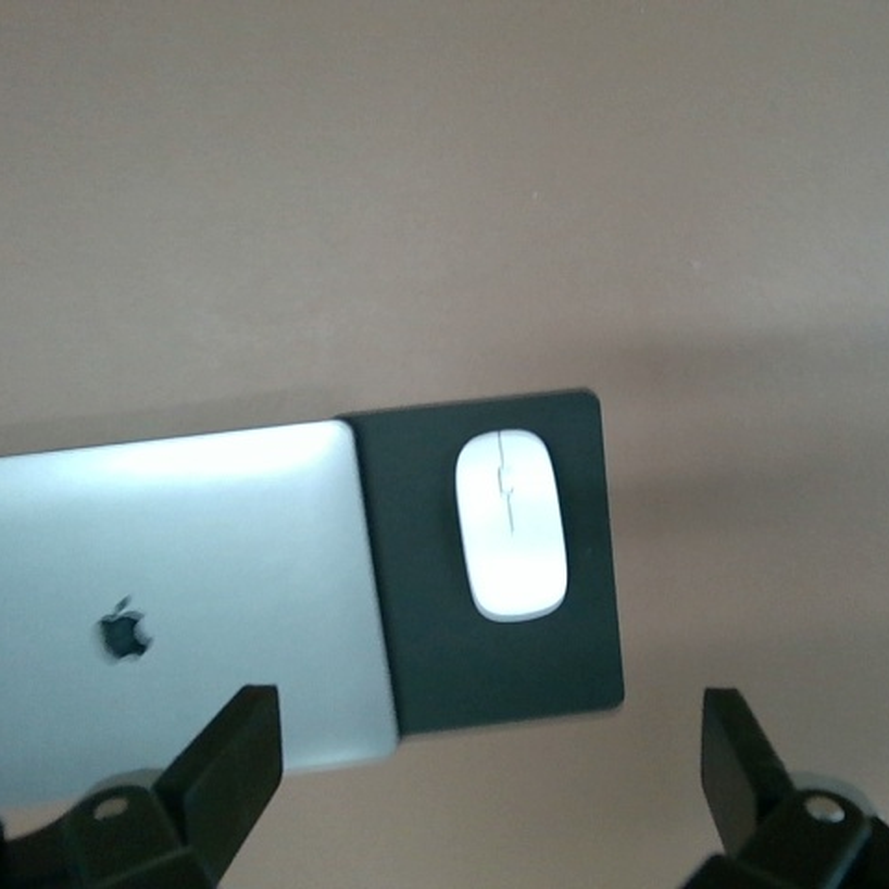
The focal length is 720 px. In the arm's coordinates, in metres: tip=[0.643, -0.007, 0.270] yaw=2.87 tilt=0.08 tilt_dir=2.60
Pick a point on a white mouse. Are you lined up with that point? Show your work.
White mouse: at (506, 491)
Spot straight below the gripper: (485, 511)
Error right in the picture: about 0.012 m
Error up in the picture: about 0.012 m
Picture right, in the arm's axes = (cos(yaw), sin(yaw)) = (cos(2.87), sin(2.87)) = (-0.963, 0.268)
Picture up, in the arm's axes = (-sin(yaw), cos(yaw)) = (-0.268, -0.963)
Move = error right * picture right + error up * picture up = 0.012 * (-0.963, 0.268) + 0.012 * (-0.268, -0.963) = (-0.015, -0.008) m
Goal = tip + move = (0.643, -0.007) + (-0.015, -0.008) = (0.628, -0.015) m
Length of the move = sqrt((-0.015)^2 + (-0.008)^2) = 0.017 m
Lined up (within 0.02 m)? 0.017 < 0.02, so yes
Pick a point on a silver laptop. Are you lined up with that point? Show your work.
Silver laptop: at (125, 584)
Spot straight below the gripper: (485, 511)
Error right in the picture: about -0.211 m
Error up in the picture: about -0.036 m
Picture right, in the arm's axes = (cos(yaw), sin(yaw)) = (cos(2.87), sin(2.87)) = (-0.963, 0.268)
Picture up, in the arm's axes = (-sin(yaw), cos(yaw)) = (-0.268, -0.963)
Move = error right * picture right + error up * picture up = -0.211 * (-0.963, 0.268) + (-0.036) * (-0.268, -0.963) = (0.213, -0.022) m
Goal = tip + move = (0.643, -0.007) + (0.213, -0.022) = (0.856, -0.029) m
Length of the move = sqrt(0.213^2 + (-0.022)^2) = 0.214 m
Lined up (within 0.02 m)? 0.214 >= 0.02, so no
